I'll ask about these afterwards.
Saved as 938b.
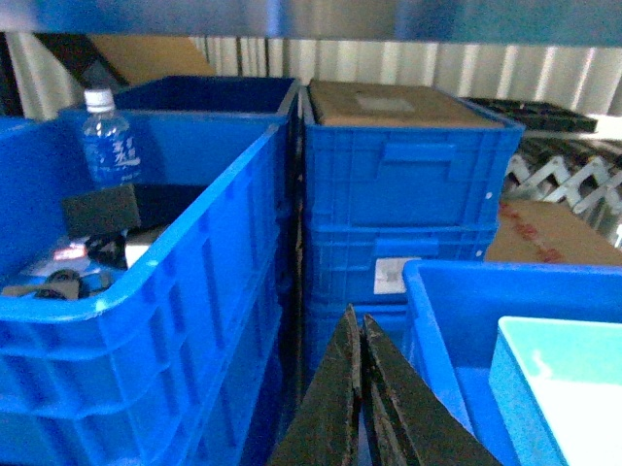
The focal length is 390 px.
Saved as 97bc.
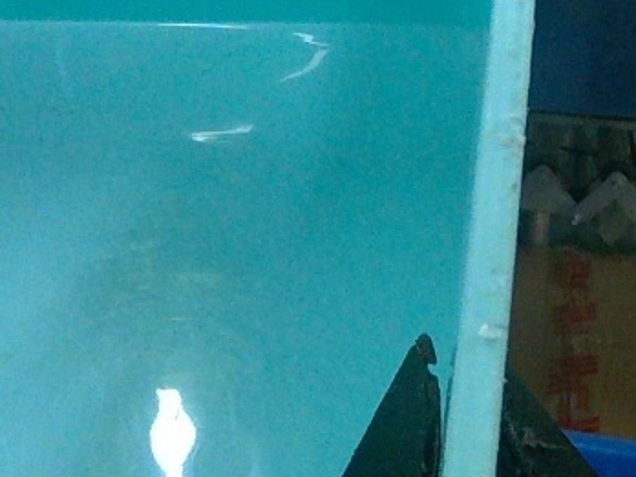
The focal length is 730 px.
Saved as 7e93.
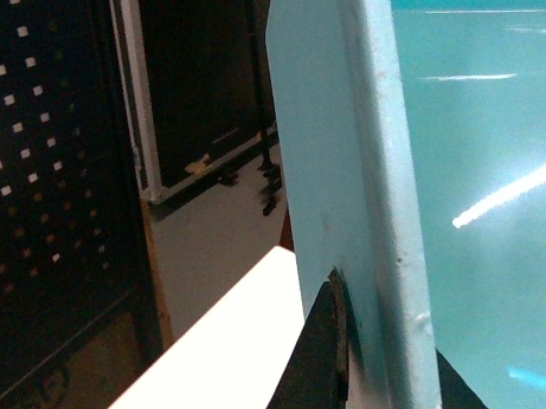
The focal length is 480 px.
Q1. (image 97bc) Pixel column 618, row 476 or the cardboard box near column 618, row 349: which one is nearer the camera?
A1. pixel column 618, row 476

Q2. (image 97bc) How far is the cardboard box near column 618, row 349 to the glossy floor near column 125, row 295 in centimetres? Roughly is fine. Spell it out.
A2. eighty-four centimetres

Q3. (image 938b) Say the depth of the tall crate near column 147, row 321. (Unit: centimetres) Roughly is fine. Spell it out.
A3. twenty-three centimetres

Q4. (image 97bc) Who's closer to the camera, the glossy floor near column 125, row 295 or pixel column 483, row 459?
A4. pixel column 483, row 459

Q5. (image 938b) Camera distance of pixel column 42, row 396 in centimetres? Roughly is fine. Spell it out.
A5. twenty-two centimetres

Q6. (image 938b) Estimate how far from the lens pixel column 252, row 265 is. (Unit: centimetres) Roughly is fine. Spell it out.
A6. forty-eight centimetres

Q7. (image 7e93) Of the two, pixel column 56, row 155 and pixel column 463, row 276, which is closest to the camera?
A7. pixel column 463, row 276

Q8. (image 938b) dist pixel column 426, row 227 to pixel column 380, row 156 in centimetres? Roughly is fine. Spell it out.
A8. fourteen centimetres

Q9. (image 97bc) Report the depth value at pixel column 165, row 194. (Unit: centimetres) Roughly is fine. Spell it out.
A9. nineteen centimetres

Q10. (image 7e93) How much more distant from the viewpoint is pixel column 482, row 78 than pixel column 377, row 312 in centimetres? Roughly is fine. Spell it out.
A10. nine centimetres

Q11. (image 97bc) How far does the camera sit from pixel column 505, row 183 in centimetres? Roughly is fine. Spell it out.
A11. seven centimetres

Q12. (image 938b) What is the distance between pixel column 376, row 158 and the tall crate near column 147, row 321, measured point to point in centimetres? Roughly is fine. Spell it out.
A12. forty-two centimetres

